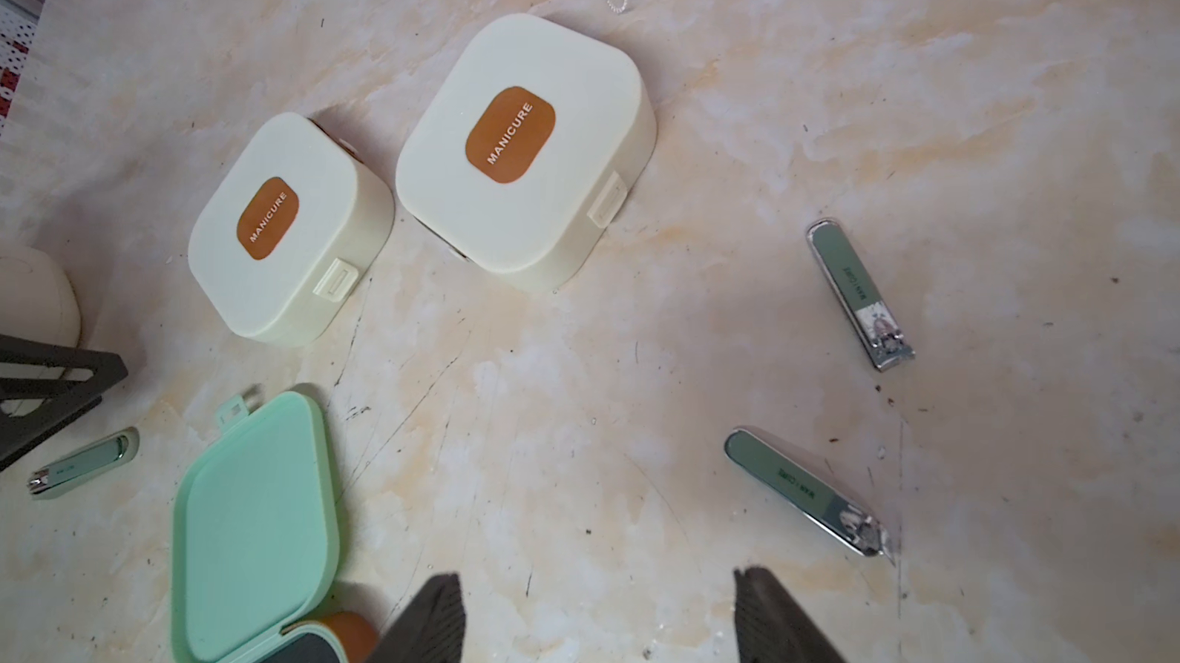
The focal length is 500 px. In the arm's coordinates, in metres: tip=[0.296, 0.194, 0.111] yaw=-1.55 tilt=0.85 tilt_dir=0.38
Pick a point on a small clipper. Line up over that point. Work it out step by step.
Small clipper: at (877, 328)
Spot straight below the gripper: (694, 566)
Offset right in the image ≈ 0.071 m
Offset up in the image ≈ 0.078 m
Image right, in the arm's axes = (cos(yaw), sin(yaw)) = (cos(-1.55), sin(-1.55)) = (0.021, -1.000)
Image up, in the arm's axes = (-sin(yaw), cos(yaw)) = (1.000, 0.021)
Move = offset right · image right + offset up · image up = 0.071 · (0.021, -1.000) + 0.078 · (1.000, 0.021) = (0.079, -0.069) m
Goal = tip + move = (0.296, 0.194) + (0.079, -0.069) = (0.375, 0.125) m
Distance to move = √(0.079² + (-0.069)²) = 0.105 m
Lined up before moving (within 0.02 m)? 0.105 ≥ 0.02, so no
